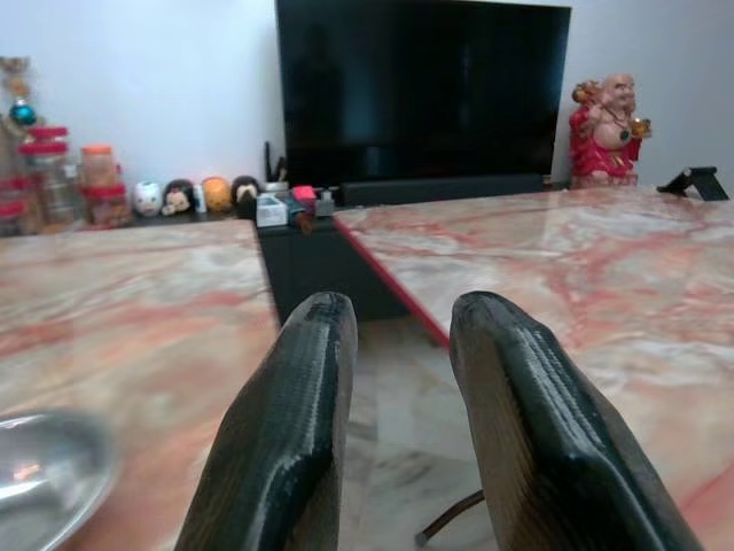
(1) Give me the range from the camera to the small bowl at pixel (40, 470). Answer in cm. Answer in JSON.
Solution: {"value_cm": 25.7}
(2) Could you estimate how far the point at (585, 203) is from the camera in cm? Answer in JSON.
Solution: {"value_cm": 94.0}
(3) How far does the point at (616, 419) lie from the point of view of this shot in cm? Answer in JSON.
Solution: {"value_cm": 6.3}
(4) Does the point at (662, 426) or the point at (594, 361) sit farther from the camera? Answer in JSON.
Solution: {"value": "point at (594, 361)"}
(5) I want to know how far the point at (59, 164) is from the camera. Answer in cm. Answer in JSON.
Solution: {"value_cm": 123.3}
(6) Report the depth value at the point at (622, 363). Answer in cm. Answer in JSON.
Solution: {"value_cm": 38.8}
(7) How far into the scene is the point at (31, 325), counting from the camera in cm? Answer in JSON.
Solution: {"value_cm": 47.3}
